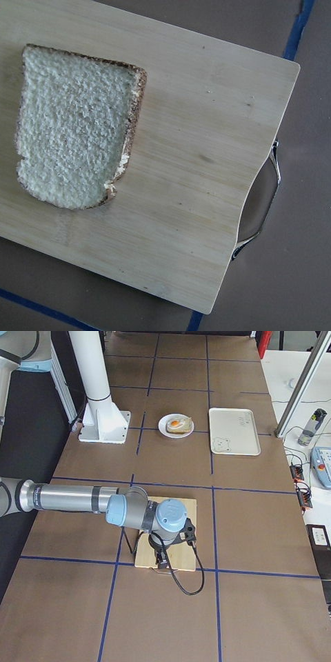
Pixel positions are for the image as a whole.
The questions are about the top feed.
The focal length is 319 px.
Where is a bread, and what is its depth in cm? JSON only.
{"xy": [75, 127], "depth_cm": 29.9}
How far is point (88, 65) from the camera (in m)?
0.289
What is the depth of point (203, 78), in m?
0.282
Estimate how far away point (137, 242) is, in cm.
31.0
